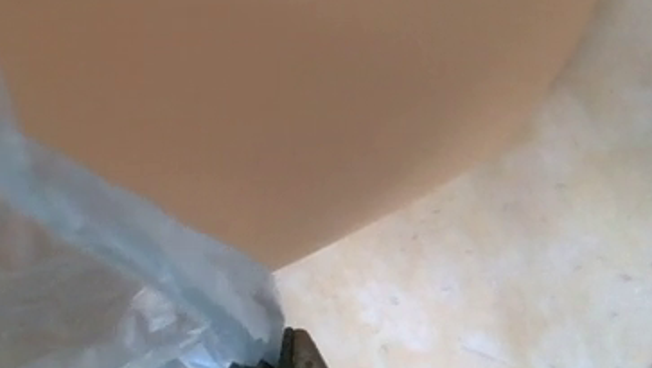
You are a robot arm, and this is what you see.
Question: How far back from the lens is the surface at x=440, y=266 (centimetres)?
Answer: About 24.6 centimetres.

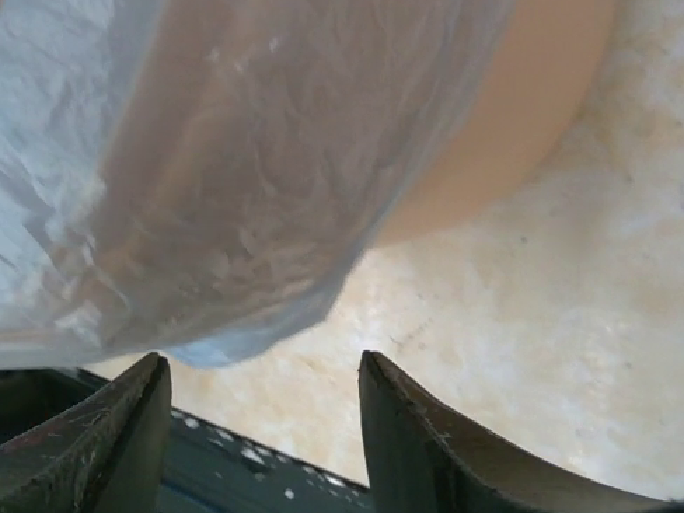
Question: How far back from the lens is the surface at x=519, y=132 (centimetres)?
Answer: About 28.7 centimetres.

